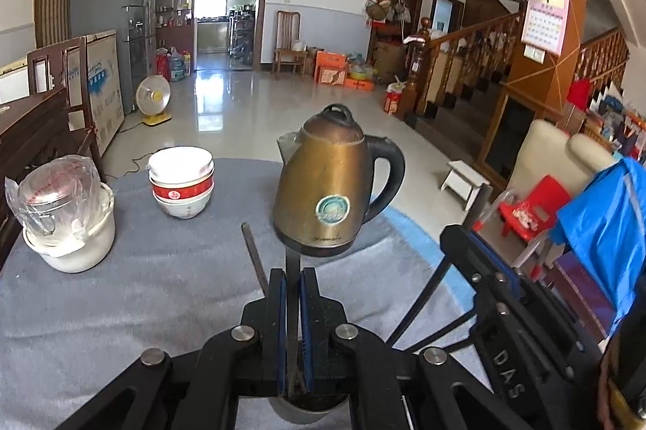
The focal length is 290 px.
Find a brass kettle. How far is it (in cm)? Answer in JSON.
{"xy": [323, 197], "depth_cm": 41.2}
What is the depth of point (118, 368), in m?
0.28
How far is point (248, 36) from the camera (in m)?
4.05
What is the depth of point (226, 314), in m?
0.37
